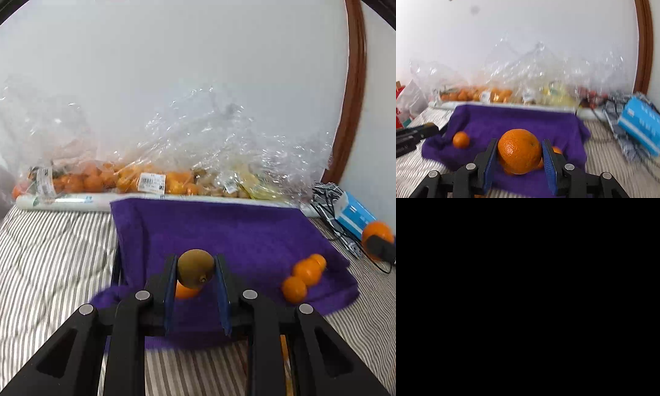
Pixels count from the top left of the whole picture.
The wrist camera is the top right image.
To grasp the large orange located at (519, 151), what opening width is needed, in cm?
3.7 centimeters
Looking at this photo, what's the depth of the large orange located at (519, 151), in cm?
9.7 centimeters
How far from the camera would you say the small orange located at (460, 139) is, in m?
0.266 meters
